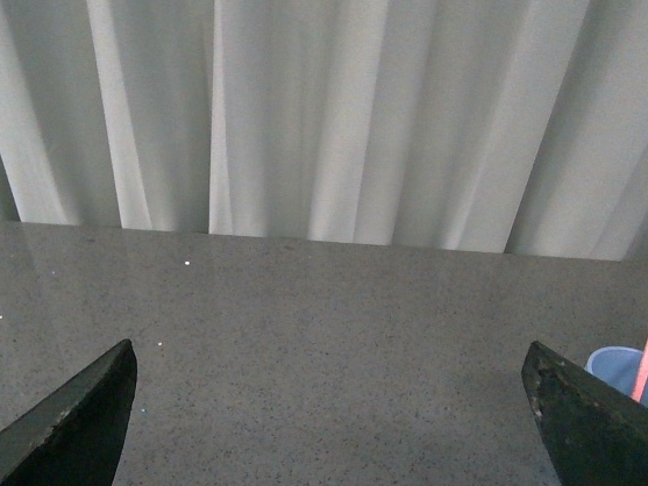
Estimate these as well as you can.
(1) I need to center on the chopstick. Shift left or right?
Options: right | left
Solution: right
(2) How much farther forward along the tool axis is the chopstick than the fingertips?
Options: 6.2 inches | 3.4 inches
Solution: 6.2 inches
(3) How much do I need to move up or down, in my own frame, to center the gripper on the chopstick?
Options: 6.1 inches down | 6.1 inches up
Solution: 6.1 inches down
